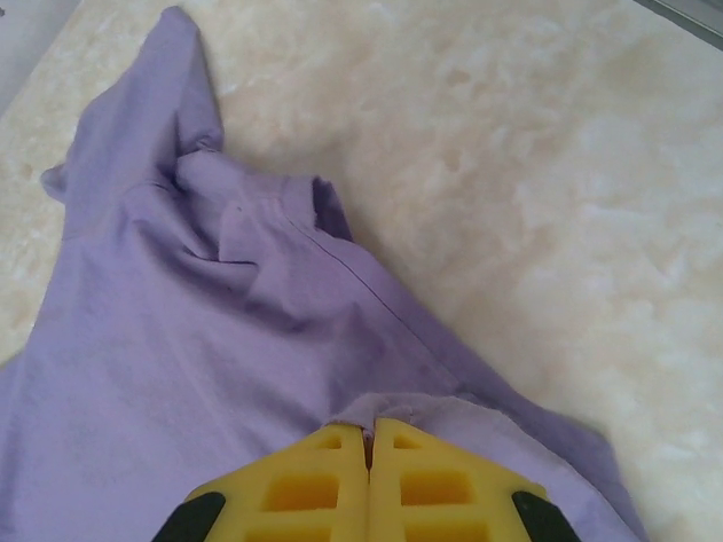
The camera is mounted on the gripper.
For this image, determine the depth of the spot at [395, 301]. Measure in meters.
0.235 m
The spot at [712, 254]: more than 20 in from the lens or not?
no
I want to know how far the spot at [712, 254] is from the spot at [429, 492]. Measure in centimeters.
19.3 cm
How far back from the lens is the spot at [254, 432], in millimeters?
246 mm
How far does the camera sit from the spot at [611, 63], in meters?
0.223 m
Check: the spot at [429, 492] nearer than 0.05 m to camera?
no
